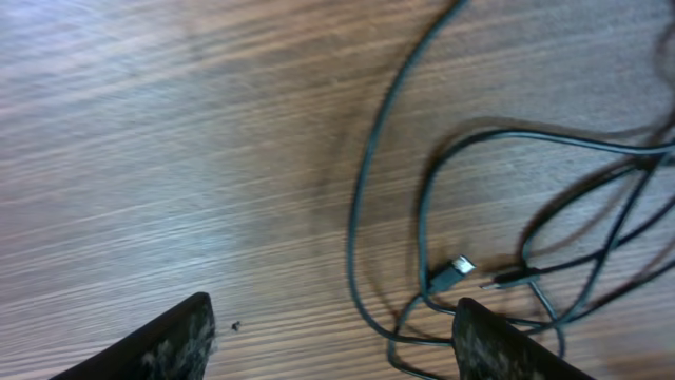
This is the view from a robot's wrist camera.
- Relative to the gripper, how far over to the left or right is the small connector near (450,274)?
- 5.4 centimeters right
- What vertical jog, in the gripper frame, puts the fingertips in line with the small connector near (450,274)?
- 3.5 centimeters down
